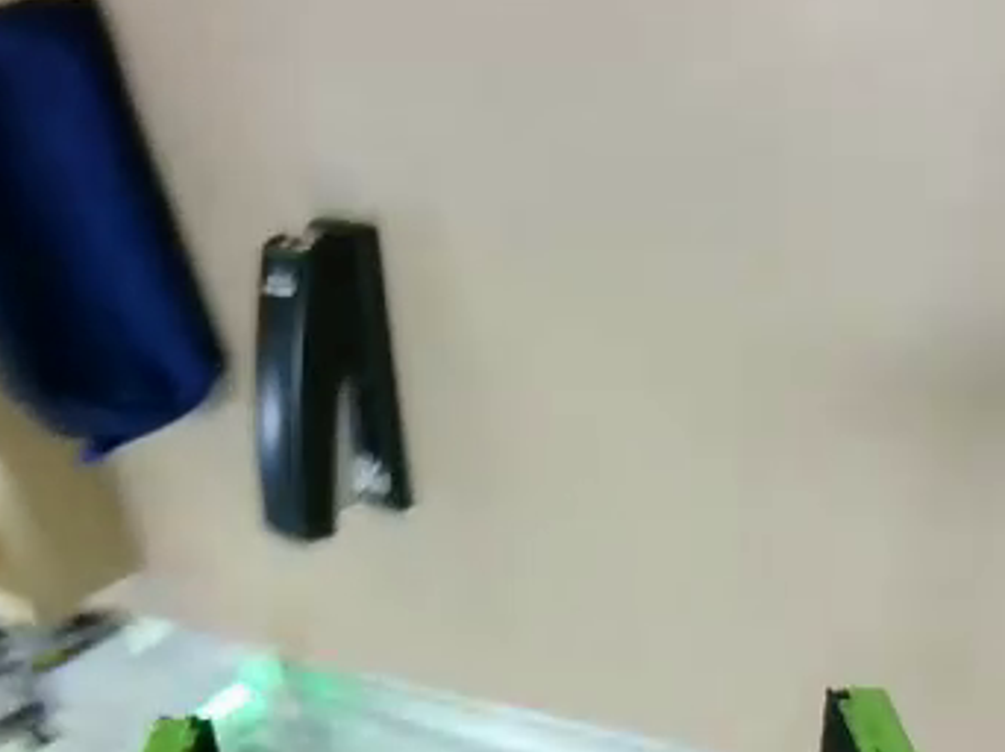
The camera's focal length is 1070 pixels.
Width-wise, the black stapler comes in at 0.051 meters.
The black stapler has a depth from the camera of 0.382 meters.
